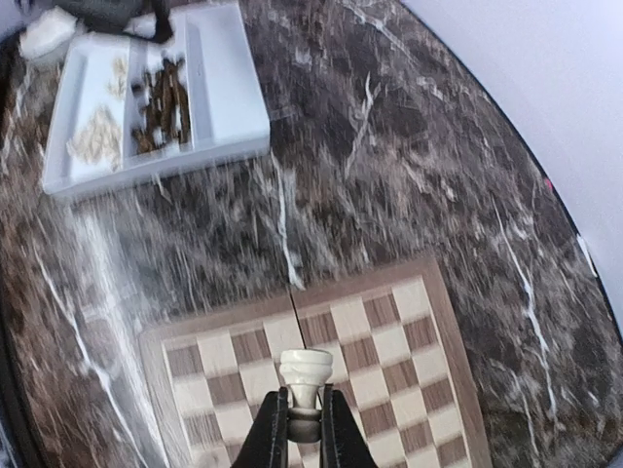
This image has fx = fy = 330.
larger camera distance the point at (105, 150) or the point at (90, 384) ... point at (105, 150)
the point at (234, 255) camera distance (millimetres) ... 318
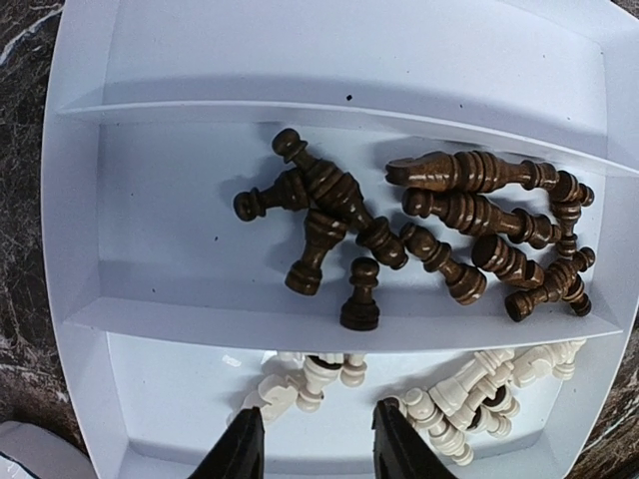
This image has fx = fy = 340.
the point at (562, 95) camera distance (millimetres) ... 130
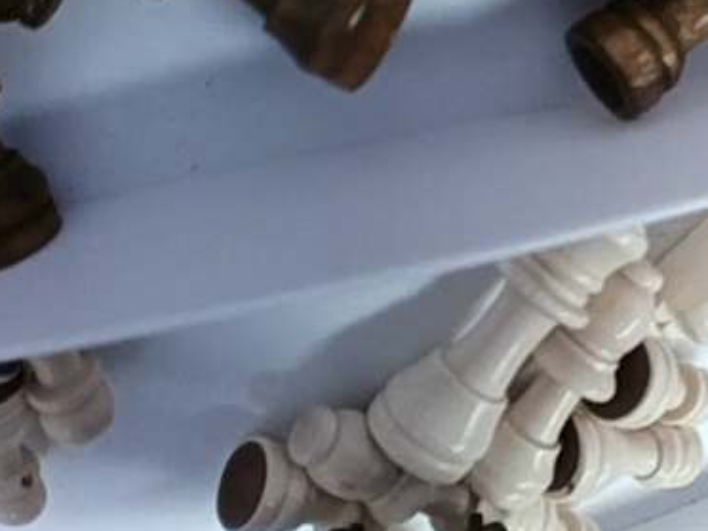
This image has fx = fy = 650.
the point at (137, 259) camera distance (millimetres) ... 64
